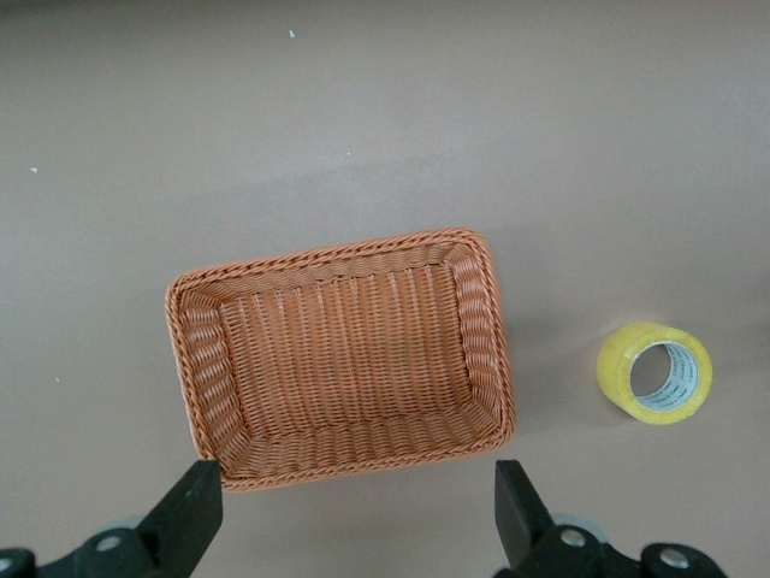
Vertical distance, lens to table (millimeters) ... 536
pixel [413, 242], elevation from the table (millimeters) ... 57
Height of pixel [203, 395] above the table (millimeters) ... 69
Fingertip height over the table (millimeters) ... 378
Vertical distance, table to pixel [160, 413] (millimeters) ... 0
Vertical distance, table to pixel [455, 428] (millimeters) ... 34
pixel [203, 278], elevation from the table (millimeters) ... 71
